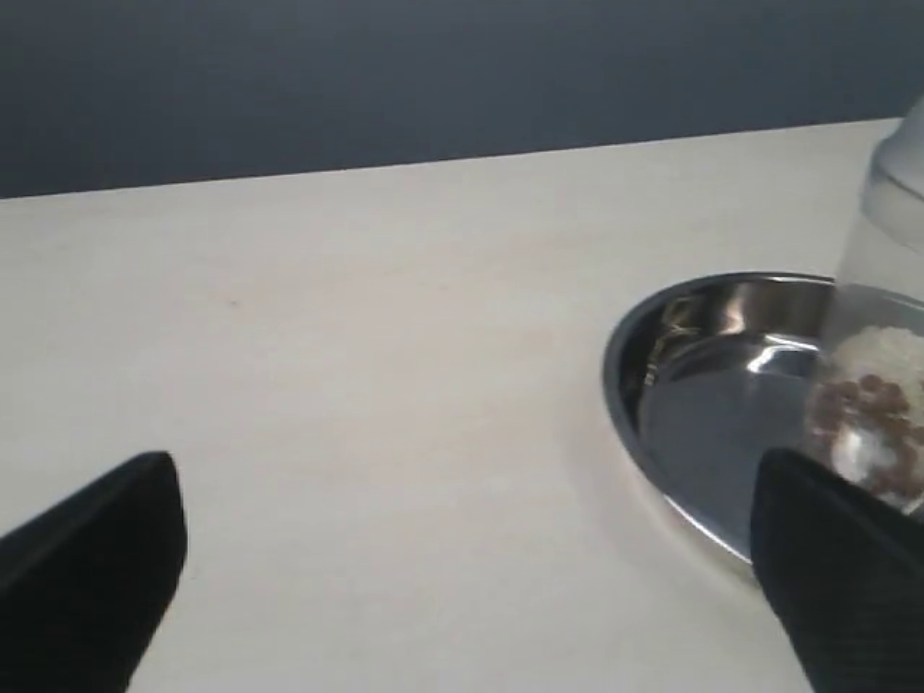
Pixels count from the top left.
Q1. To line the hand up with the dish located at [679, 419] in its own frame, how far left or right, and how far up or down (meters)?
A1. Right 0.114 m / down 0.111 m.

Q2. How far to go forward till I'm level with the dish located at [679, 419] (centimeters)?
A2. 23.0 cm.

